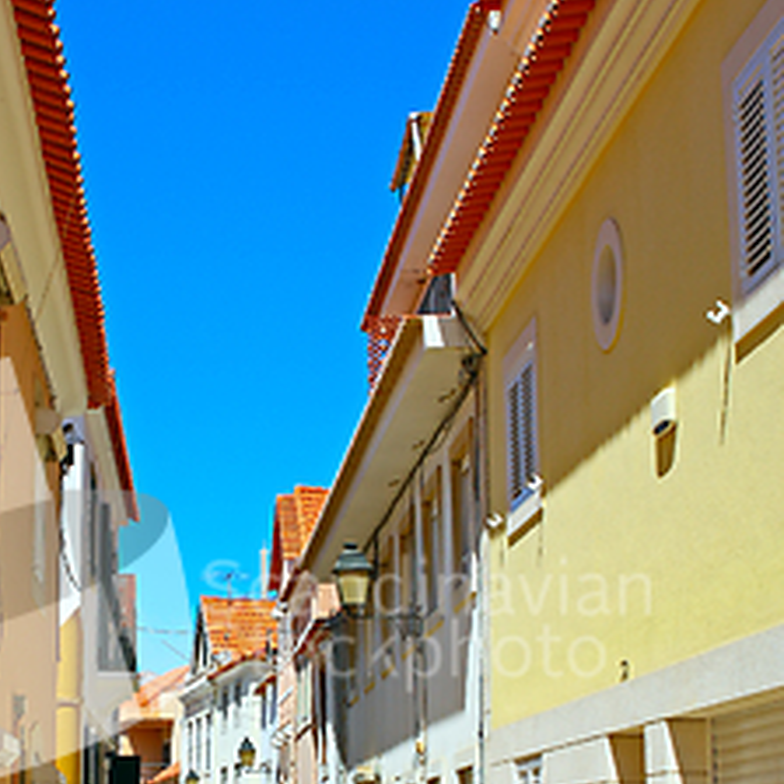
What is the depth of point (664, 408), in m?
8.984
